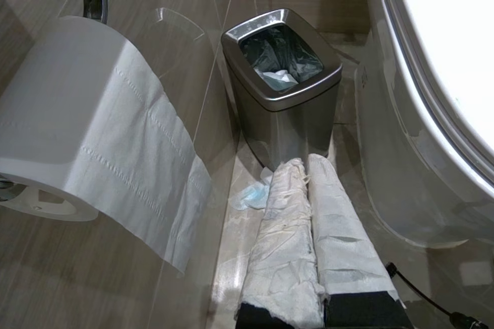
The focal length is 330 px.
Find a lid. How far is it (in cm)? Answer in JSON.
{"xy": [275, 100], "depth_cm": 57.9}
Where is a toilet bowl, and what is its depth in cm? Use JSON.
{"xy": [475, 77], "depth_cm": 35.4}
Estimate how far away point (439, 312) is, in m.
0.634
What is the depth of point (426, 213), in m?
0.515
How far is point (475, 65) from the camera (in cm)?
36.0
